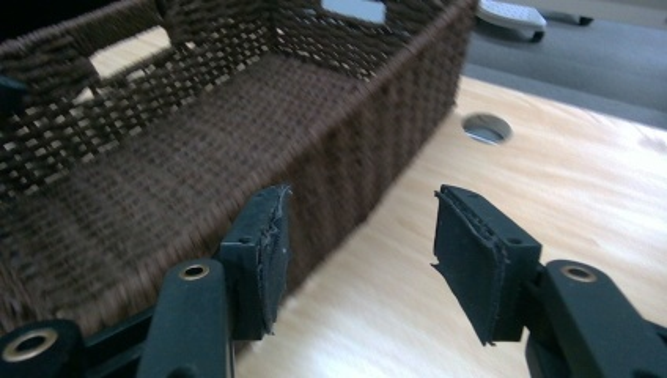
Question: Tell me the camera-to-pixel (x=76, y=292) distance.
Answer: about 24.3 cm

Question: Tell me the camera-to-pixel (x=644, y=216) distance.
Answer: about 27.8 cm

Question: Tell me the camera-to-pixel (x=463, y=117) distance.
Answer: about 37.0 cm

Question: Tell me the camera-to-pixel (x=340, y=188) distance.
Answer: about 22.7 cm

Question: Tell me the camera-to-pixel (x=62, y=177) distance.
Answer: about 31.8 cm

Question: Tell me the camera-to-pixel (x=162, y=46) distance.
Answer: about 50.3 cm

